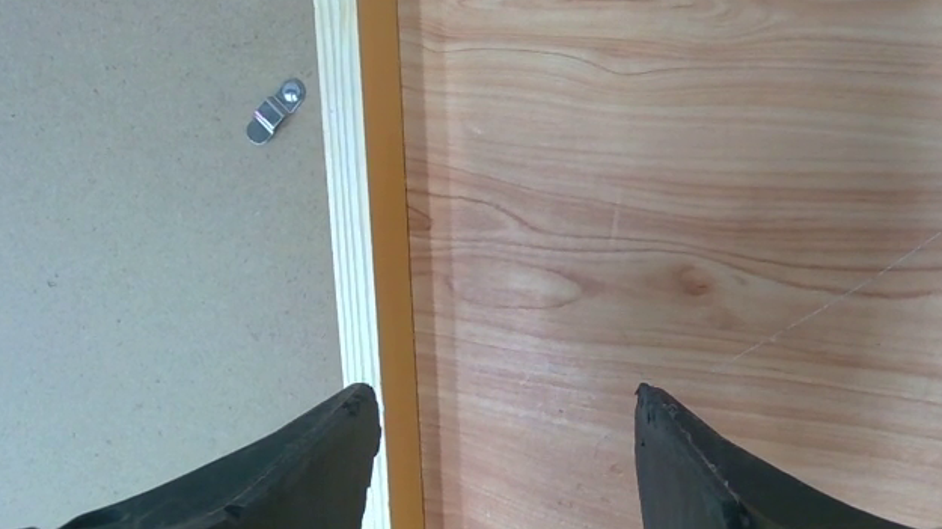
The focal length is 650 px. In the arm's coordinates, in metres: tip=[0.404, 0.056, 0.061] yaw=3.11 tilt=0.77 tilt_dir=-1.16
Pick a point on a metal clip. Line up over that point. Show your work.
Metal clip: pixel (284, 101)
Spot straight below the gripper: (565, 355)
Gap right in the picture ~ -0.082 m
Gap up in the picture ~ 0.074 m
Picture right, in the arm's axes = (cos(yaw), sin(yaw)) = (cos(3.11), sin(3.11)) = (-1.000, 0.032)
Picture up, in the arm's axes = (-sin(yaw), cos(yaw)) = (-0.032, -1.000)
Move = gap right * picture right + gap up * picture up = -0.082 * (-1.000, 0.032) + 0.074 * (-0.032, -1.000) = (0.080, -0.077) m
Goal = tip + move = (0.404, 0.056) + (0.080, -0.077) = (0.484, -0.021) m
Distance to move = sqrt(0.080**2 + (-0.077)**2) = 0.111 m
Lined up already (within 0.02 m)? 0.111 >= 0.02, so no
